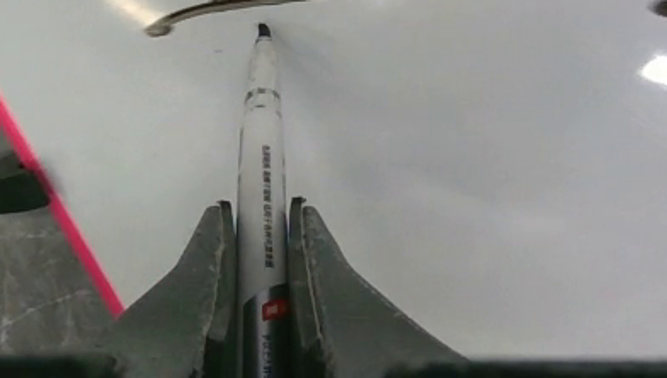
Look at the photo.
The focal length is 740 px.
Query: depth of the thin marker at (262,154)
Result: 15.4 centimetres.
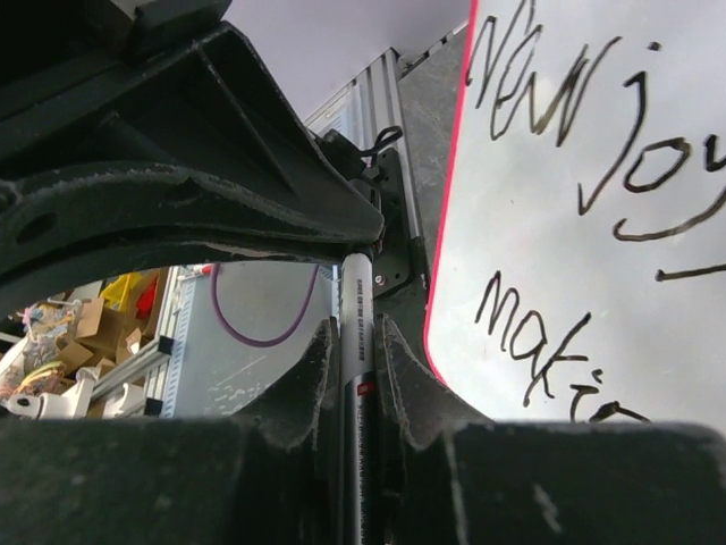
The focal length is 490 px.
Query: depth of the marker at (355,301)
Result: 14.8 centimetres.
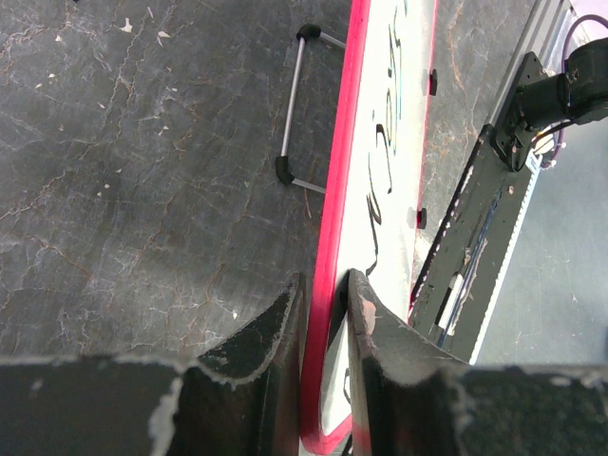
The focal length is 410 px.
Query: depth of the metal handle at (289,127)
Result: 36.9 centimetres.
